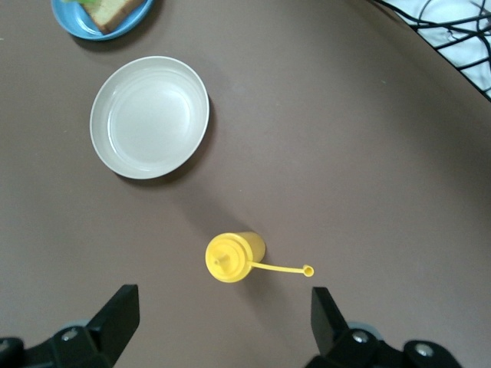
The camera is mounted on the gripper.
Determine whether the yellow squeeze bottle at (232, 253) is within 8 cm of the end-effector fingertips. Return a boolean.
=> false
